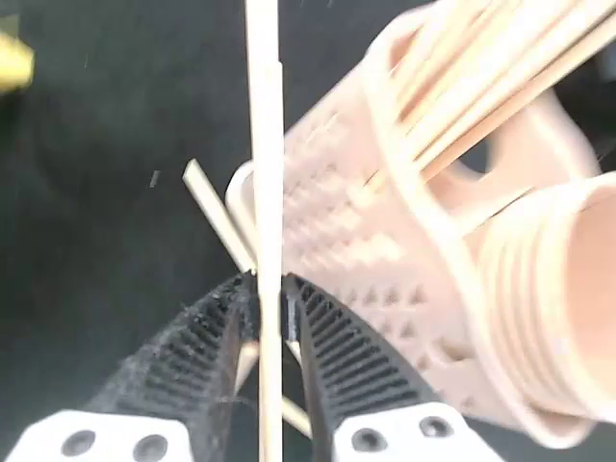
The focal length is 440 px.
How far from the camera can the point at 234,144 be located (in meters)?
0.279

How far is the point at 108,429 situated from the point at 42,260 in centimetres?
18.7

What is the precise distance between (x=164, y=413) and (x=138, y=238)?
184mm

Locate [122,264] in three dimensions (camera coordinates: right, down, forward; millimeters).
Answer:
(-100, 22, 243)

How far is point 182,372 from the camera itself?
88mm

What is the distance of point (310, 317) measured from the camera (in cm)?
11.1

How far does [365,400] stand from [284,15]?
297 millimetres

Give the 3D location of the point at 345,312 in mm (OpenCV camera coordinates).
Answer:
(11, 22, 110)

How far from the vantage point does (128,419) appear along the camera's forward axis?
7.5 centimetres

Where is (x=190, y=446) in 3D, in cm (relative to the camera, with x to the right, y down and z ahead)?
(-1.8, 3.6, 7.2)

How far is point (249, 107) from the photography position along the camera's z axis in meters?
0.287

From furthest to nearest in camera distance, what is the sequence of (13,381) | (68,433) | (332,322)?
(13,381) > (332,322) > (68,433)

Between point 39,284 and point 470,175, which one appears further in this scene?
point 470,175

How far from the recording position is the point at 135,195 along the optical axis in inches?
9.88

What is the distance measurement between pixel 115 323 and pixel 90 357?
0.066ft

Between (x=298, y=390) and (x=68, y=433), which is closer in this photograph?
(x=68, y=433)

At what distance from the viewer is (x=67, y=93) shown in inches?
9.62

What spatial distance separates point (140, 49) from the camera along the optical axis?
0.867 feet

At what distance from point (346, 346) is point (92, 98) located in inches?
8.76

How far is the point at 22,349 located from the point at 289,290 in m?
0.170

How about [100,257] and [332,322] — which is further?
[100,257]

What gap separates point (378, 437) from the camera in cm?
7.5

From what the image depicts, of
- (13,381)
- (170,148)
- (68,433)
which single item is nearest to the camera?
(68,433)
